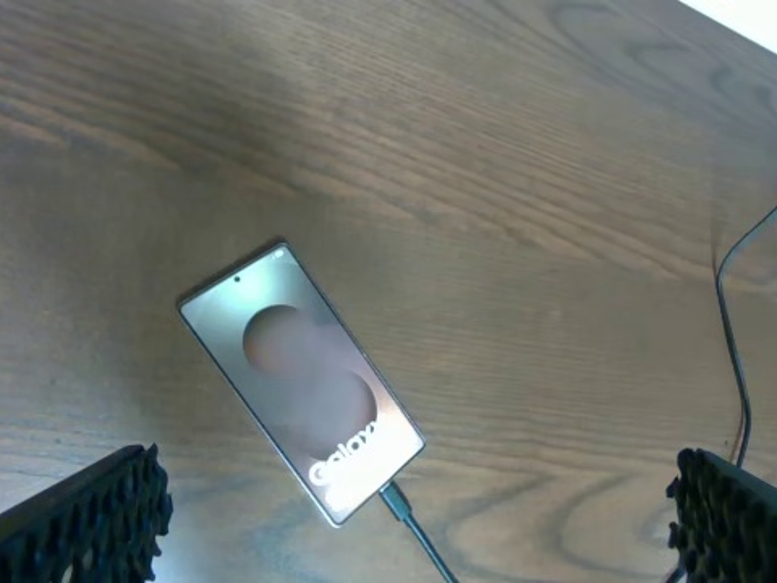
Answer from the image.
Would a 10 centimetres advance of the TCP along its approach vector fall short of the phone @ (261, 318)? Reply YES or NO. Answer: YES
What is the lateral distance, with direction, from the gripper tips to the phone? Answer: Left 10.3 centimetres
